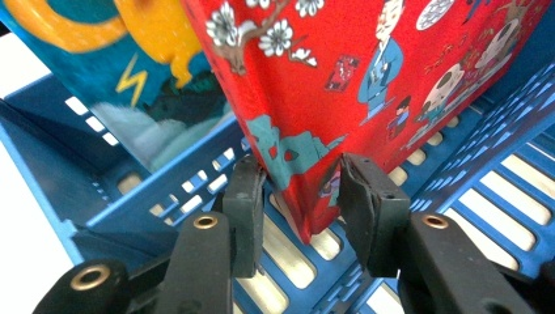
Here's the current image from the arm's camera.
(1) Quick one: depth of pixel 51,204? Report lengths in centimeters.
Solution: Pixel 51,204 sits about 10.0 cm away.
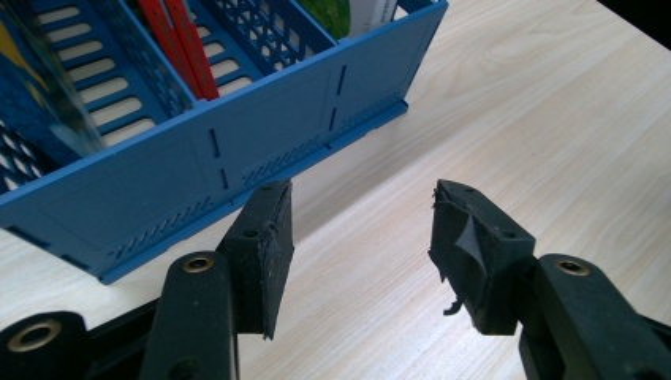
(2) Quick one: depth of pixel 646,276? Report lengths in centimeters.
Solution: Pixel 646,276 sits about 25.2 cm away.
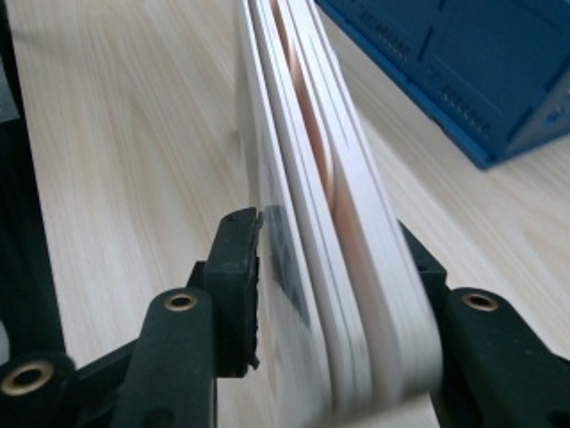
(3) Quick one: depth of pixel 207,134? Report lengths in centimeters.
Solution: Pixel 207,134 sits about 24.7 cm away.
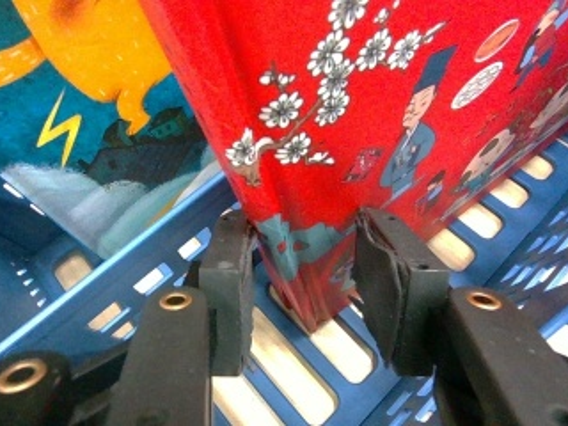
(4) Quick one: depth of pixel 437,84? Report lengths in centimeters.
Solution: Pixel 437,84 sits about 7.9 cm away.
